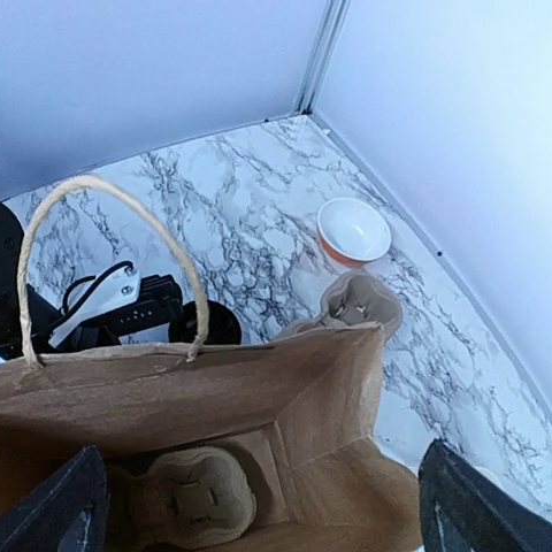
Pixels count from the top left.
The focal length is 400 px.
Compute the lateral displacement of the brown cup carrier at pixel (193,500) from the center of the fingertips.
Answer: left 7 cm
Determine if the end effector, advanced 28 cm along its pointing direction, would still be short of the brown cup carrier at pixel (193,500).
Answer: no
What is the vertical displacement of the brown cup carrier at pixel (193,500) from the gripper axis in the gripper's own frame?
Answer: down 31 cm
